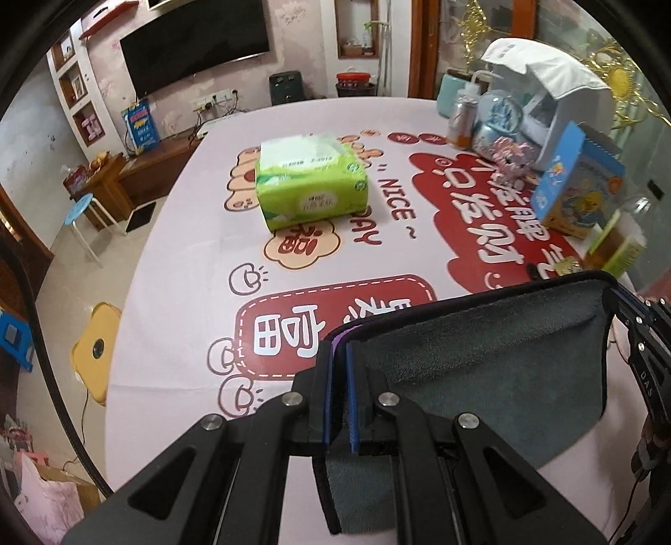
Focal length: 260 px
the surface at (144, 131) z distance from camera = 1397 mm
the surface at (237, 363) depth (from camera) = 234 mm
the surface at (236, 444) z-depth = 62 mm
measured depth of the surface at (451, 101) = 484 mm
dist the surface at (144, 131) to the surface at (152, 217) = 772 mm
